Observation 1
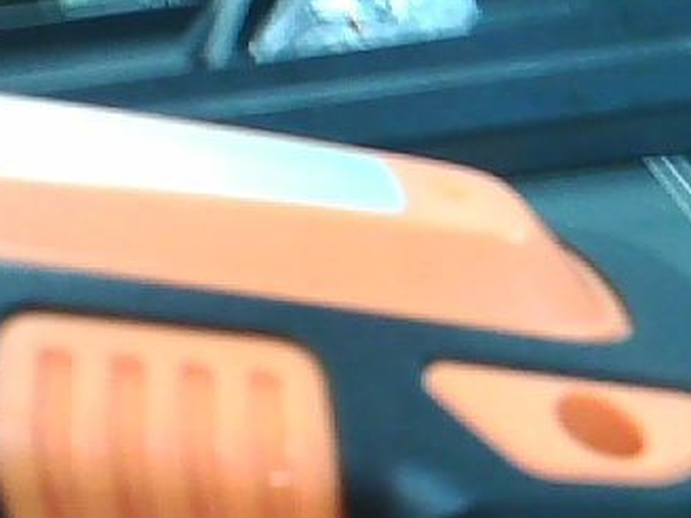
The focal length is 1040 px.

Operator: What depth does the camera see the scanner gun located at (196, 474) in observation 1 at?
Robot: 6.0 cm
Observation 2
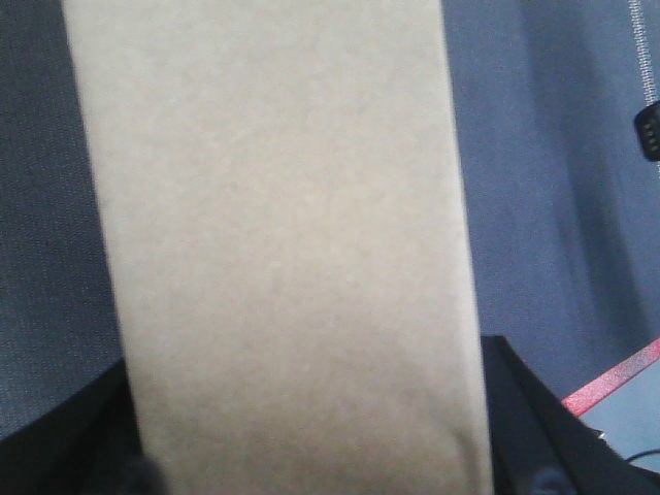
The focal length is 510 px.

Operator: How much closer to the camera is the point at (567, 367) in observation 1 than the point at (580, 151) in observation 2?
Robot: 45.4 cm
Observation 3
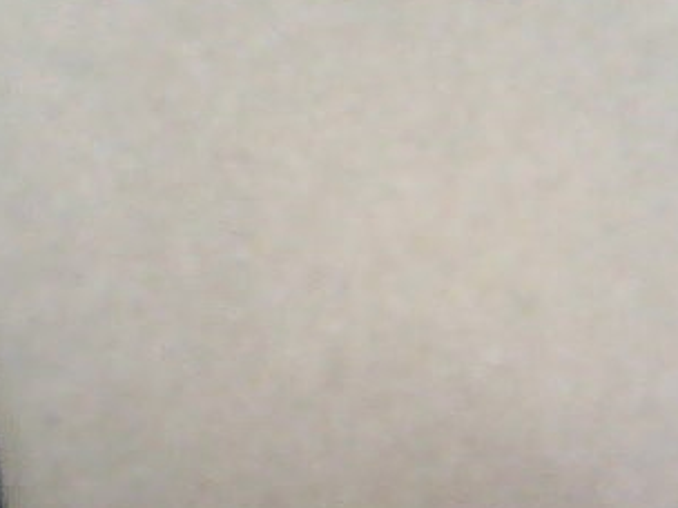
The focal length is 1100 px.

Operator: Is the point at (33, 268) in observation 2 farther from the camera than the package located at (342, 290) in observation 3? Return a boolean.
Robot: true
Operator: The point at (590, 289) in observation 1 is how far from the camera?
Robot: 8.1 cm
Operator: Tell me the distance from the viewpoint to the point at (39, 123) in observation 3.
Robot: 7.8 cm
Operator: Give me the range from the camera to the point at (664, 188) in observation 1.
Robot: 73.1 cm
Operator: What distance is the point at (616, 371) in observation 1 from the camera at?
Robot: 7.1 cm
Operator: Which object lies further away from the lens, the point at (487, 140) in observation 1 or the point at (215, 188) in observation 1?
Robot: the point at (487, 140) in observation 1
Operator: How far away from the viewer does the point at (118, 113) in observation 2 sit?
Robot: 7.4 cm
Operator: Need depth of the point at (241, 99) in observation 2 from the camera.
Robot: 7.4 cm
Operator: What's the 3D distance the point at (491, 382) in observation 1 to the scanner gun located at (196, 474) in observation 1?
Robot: 2.0 cm
